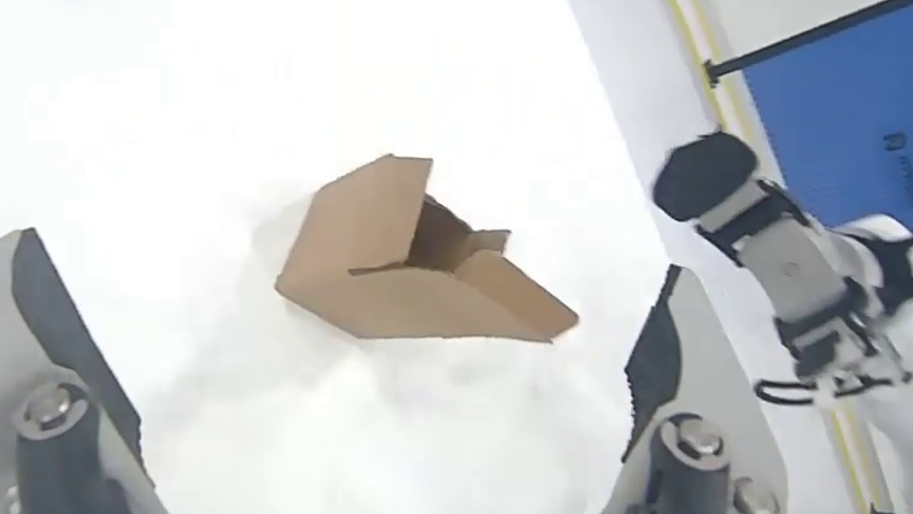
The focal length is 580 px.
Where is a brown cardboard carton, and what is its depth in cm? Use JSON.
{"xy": [379, 262], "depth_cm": 31.0}
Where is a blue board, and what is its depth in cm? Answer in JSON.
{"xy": [855, 111], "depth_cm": 254.7}
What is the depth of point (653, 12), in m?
2.62
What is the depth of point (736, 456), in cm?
8.3
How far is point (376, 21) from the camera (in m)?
0.48
